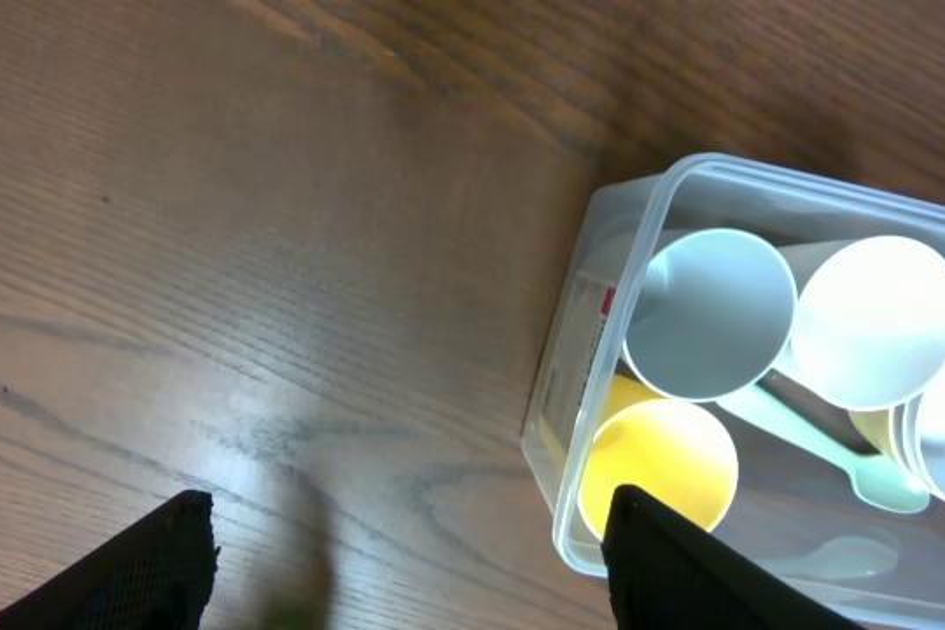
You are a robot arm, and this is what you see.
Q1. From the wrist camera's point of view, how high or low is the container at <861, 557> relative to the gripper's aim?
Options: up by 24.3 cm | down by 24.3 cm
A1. down by 24.3 cm

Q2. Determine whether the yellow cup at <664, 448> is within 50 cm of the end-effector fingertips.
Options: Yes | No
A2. Yes

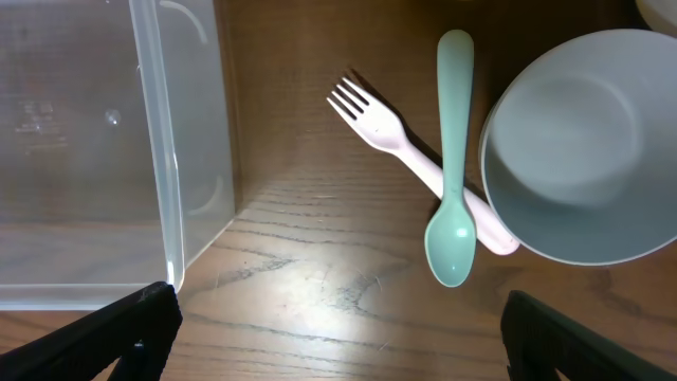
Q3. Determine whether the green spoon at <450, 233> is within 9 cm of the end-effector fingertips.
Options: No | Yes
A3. No

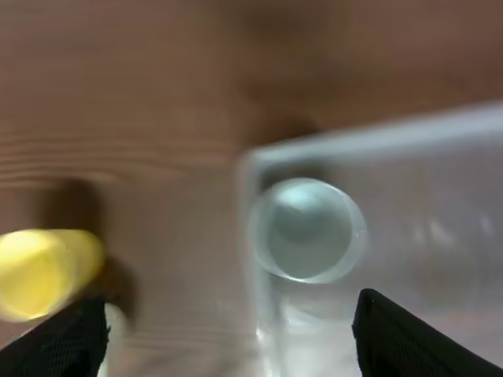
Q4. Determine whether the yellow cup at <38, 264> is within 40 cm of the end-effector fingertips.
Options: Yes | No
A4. Yes

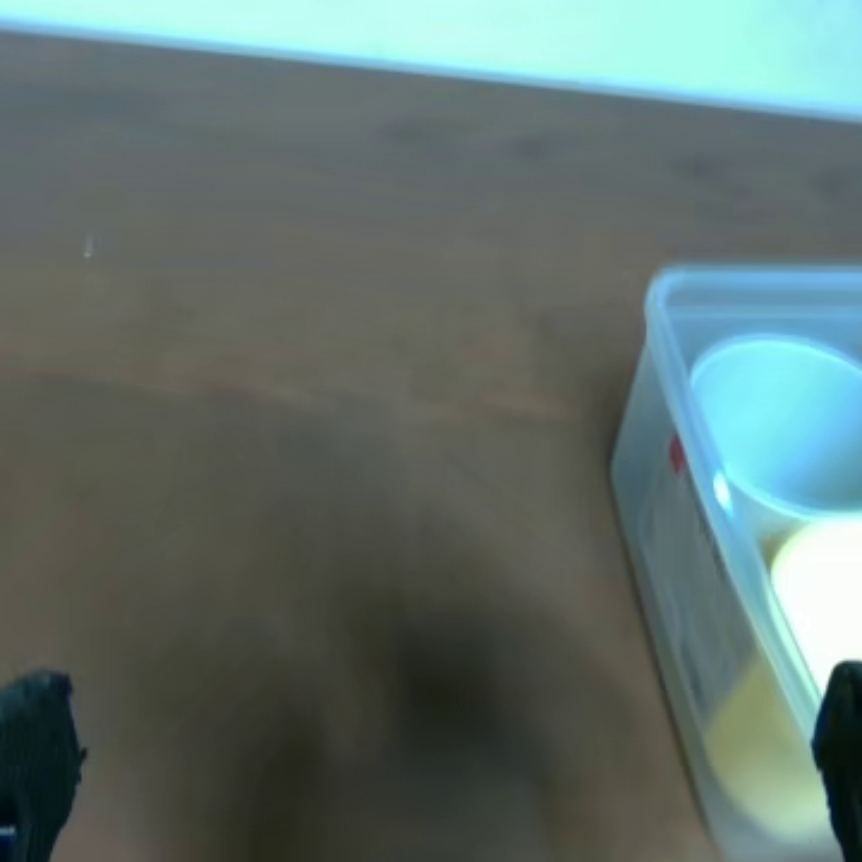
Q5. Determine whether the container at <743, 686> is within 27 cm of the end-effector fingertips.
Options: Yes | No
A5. Yes

